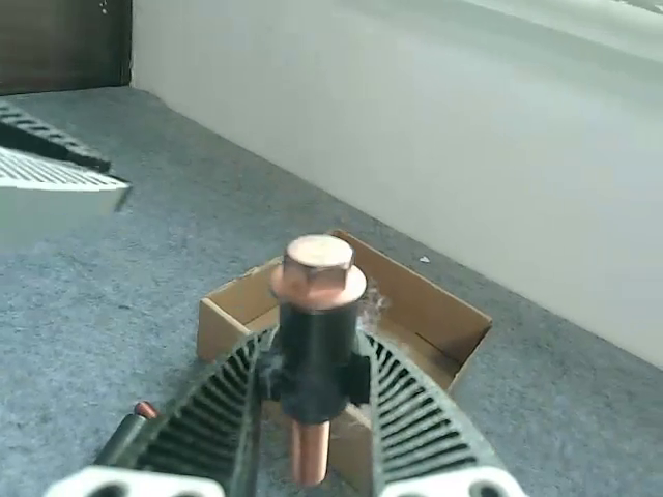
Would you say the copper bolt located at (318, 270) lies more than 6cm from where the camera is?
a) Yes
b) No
a
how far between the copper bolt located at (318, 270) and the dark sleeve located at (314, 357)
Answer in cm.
2.1cm
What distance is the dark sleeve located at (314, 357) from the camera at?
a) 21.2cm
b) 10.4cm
b
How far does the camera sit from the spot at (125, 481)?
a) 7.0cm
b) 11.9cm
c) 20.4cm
a
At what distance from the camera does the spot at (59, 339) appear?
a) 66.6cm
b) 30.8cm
b
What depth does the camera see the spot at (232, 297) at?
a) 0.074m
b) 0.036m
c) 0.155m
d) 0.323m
d
